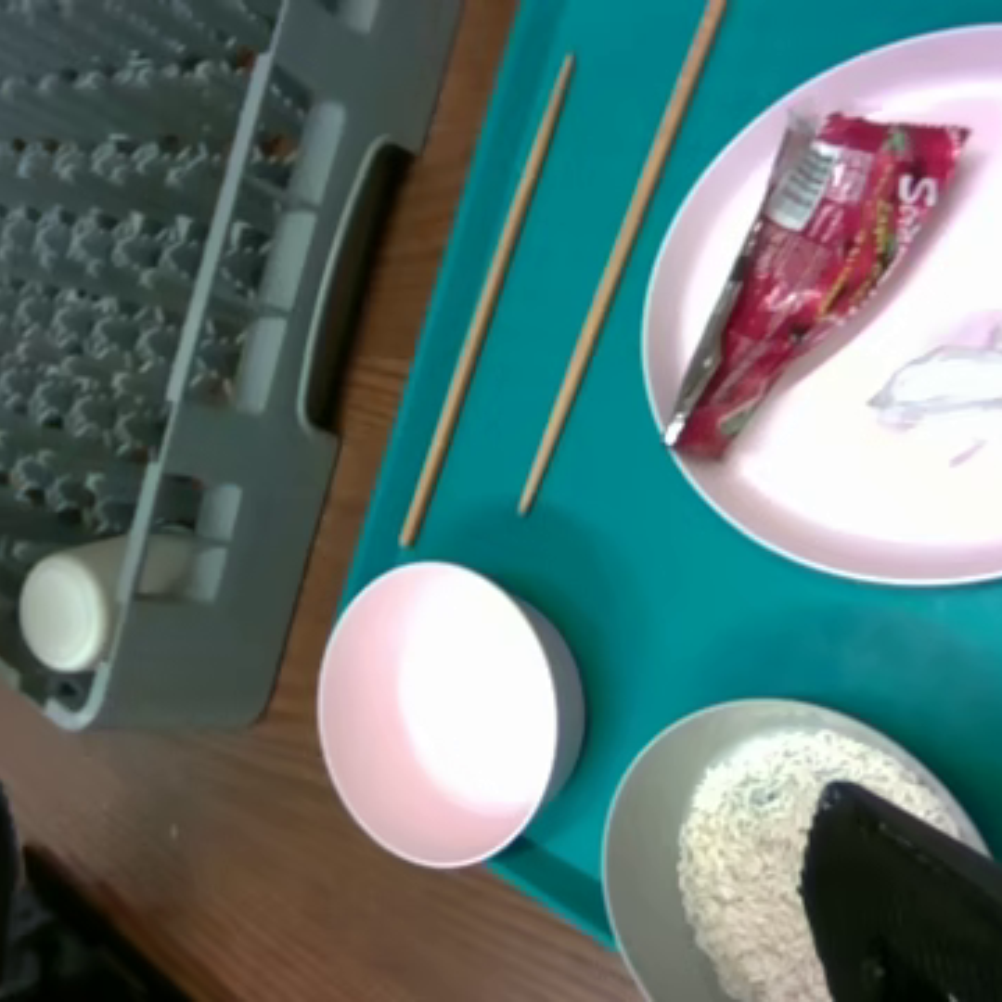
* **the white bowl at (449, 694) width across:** 11.2 cm.
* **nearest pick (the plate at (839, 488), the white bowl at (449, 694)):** The plate.
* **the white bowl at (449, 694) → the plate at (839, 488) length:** 17.5 cm.
